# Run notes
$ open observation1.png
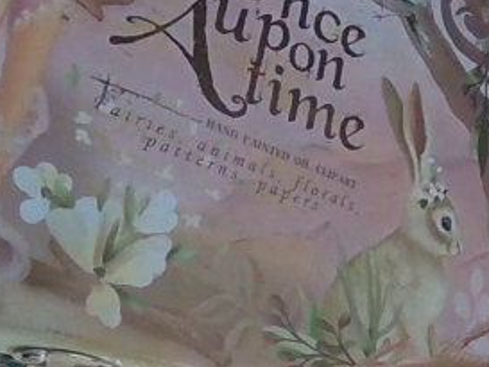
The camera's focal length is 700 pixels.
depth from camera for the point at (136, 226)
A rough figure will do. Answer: 16 cm
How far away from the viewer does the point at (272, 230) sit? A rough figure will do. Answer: 17 cm
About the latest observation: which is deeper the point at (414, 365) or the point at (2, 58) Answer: The point at (414, 365)
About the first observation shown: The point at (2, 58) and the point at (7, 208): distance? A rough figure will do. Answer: 3 cm
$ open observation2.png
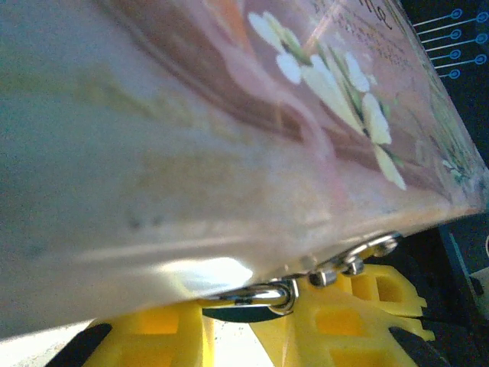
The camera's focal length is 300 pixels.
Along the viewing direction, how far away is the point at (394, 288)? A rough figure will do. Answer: 12 cm
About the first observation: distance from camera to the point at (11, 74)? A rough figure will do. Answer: 15 cm
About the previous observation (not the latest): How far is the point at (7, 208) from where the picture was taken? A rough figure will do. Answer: 14 cm
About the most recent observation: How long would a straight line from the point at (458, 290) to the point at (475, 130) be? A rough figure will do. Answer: 59 cm
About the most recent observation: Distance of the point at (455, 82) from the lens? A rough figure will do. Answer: 58 cm
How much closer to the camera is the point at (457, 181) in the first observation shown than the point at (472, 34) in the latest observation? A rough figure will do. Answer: 34 cm
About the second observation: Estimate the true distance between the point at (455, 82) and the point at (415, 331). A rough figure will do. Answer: 64 cm
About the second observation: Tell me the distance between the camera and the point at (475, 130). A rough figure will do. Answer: 57 cm
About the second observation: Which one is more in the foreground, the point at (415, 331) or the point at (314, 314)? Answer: The point at (314, 314)
